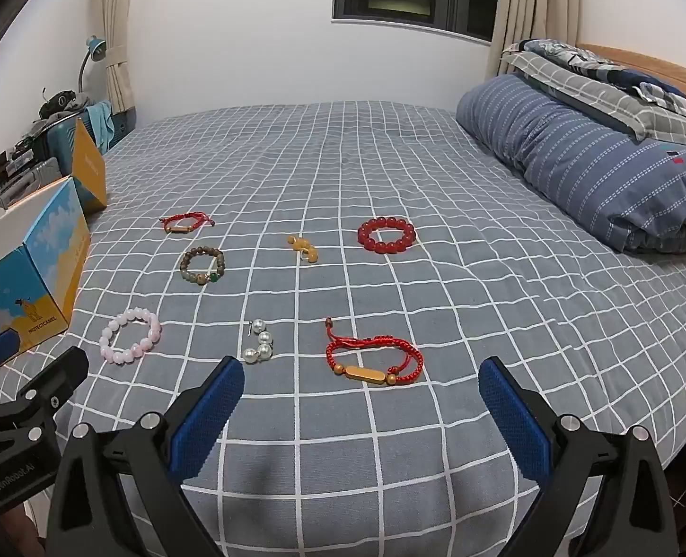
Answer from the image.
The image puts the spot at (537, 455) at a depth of six centimetres.
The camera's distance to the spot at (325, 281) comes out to twenty-nine centimetres.
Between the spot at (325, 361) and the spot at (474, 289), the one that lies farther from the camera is the spot at (474, 289).
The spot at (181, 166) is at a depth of sixty-four centimetres.
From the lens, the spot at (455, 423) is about eighteen centimetres away.
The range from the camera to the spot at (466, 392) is twenty centimetres.
